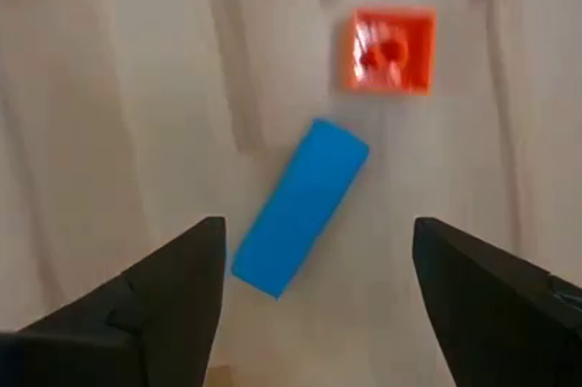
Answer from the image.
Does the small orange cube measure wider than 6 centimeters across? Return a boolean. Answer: false
